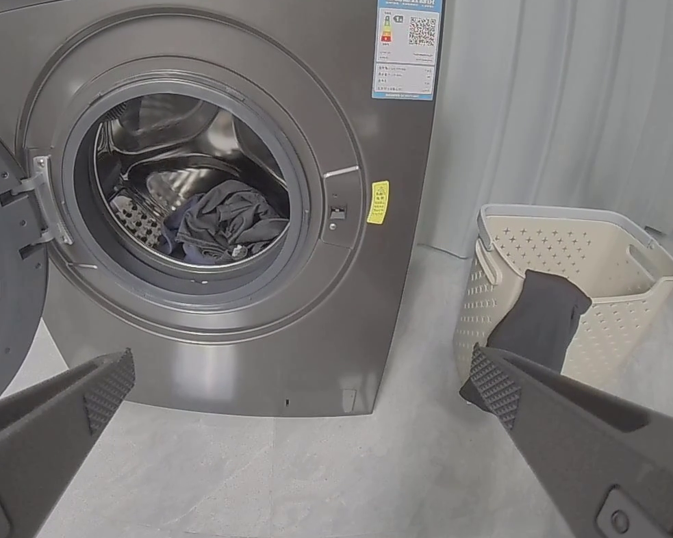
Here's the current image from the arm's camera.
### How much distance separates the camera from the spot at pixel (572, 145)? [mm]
980 mm.

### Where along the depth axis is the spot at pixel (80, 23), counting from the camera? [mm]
249 mm.

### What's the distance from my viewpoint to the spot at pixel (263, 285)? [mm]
482 mm.

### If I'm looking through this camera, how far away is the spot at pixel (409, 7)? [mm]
279 mm.

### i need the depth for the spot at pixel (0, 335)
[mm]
355 mm.

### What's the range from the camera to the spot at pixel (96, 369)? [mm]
85 mm.

